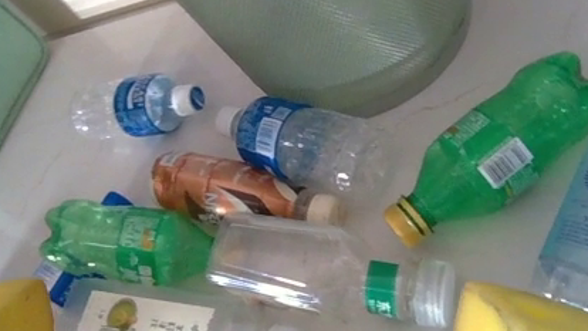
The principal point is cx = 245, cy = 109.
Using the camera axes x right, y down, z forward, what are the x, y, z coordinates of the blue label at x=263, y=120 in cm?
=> (1.4, 0.8, 45.1)
